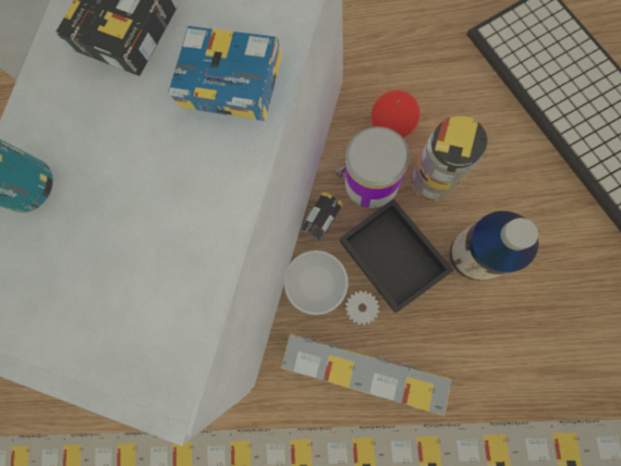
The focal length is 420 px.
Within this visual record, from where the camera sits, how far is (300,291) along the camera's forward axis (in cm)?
58.1

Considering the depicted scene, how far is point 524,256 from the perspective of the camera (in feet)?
1.497

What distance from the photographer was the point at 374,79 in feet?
2.096

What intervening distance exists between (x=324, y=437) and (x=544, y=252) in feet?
3.238

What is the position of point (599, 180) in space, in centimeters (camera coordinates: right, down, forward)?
(37.1, -6.8, 57.1)

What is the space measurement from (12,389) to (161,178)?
1.521ft

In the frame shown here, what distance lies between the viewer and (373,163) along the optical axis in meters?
0.499

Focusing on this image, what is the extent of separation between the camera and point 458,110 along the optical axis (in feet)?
2.030

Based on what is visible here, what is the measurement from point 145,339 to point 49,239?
0.431 ft

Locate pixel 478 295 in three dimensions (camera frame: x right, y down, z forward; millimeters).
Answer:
(218, 81, 568)

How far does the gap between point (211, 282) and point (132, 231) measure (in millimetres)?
87

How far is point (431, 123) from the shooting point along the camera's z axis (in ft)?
2.029

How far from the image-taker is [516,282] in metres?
0.567

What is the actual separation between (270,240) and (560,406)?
41.3 cm

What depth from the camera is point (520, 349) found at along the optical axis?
21.70 inches

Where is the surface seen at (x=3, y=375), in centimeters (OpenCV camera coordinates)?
(-26.5, 12.3, 34.8)

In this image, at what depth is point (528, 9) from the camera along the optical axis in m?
0.622

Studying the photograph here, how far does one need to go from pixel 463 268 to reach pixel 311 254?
0.633 feet
